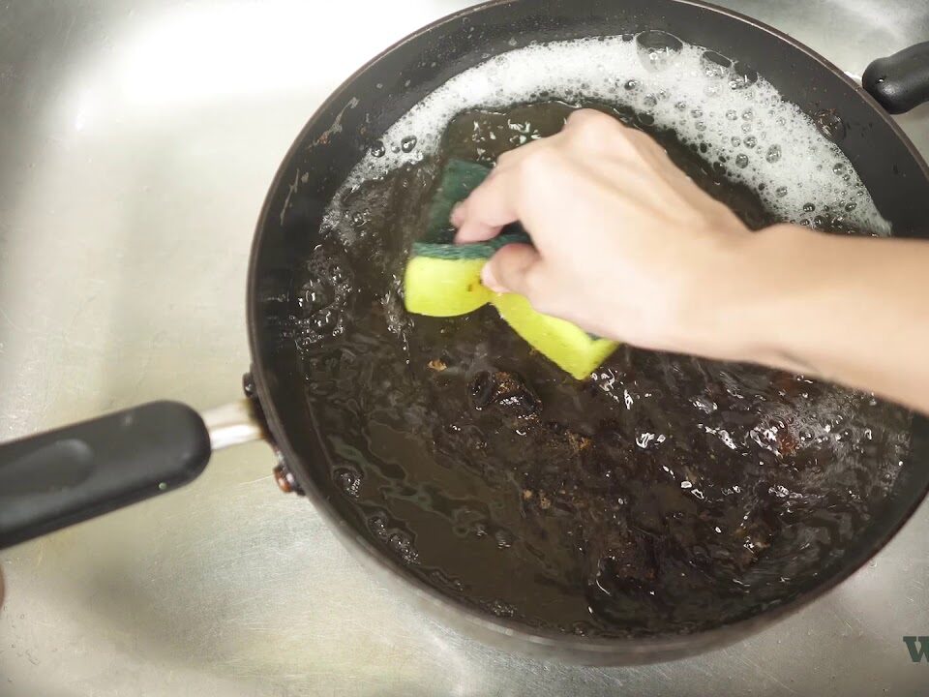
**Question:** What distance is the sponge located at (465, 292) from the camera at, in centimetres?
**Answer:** 43.0cm

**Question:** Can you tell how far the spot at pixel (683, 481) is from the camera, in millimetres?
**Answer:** 424mm

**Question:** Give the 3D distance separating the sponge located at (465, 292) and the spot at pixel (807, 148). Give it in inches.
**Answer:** 6.3in

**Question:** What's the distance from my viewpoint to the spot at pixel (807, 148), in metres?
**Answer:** 0.465m

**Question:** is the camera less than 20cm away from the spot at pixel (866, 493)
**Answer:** No

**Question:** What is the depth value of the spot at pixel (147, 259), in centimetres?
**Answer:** 52.0cm

